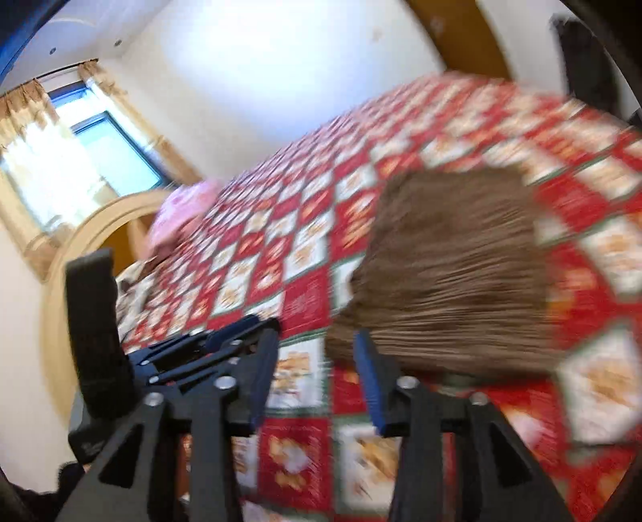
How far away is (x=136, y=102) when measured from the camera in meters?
1.388

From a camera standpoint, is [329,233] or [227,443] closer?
[227,443]

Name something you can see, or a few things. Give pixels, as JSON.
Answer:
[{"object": "wooden headboard", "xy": [84, 240]}]

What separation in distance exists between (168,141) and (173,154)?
0.168m

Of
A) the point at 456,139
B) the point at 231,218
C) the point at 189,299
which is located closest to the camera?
the point at 456,139

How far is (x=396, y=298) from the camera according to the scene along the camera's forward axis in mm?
208

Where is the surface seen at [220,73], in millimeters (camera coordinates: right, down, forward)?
(-869, -1858, 1591)

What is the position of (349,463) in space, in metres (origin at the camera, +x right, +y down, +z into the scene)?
(0.029, 0.153, 0.155)

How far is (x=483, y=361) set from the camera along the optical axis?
5.19 inches

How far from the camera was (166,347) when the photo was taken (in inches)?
6.76

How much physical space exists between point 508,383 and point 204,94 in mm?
2678

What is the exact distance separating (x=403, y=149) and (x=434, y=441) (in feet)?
1.663

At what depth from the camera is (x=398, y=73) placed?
5.122ft

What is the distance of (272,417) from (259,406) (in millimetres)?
186

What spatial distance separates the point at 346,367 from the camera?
21.7 centimetres

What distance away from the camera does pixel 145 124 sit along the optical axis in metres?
1.416

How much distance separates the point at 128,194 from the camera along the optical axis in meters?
1.248

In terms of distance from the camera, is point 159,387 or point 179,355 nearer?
point 159,387
